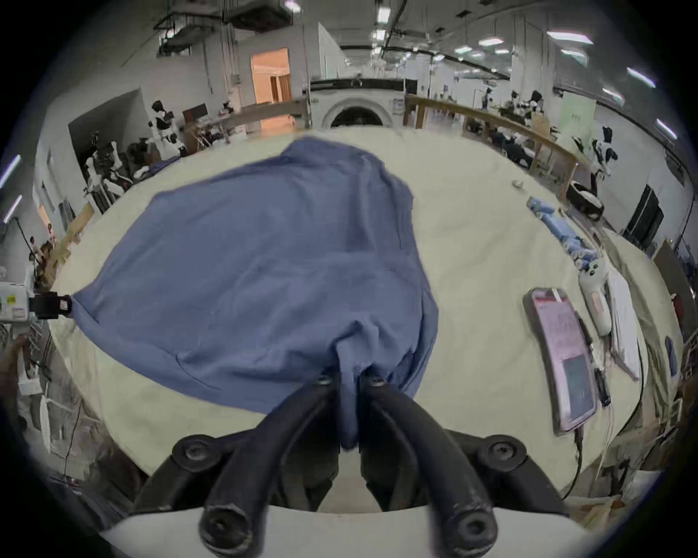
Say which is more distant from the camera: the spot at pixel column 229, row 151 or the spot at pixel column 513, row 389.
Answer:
the spot at pixel column 229, row 151
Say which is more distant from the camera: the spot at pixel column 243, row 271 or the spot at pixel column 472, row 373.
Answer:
the spot at pixel column 243, row 271
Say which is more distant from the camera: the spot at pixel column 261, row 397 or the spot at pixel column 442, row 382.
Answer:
the spot at pixel column 442, row 382
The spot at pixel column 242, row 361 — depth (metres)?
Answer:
0.125 m
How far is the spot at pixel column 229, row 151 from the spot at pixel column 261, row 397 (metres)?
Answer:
0.950 m
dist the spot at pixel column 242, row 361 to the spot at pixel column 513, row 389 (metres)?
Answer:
0.221 m
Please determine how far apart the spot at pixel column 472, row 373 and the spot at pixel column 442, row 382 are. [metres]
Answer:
0.029 m
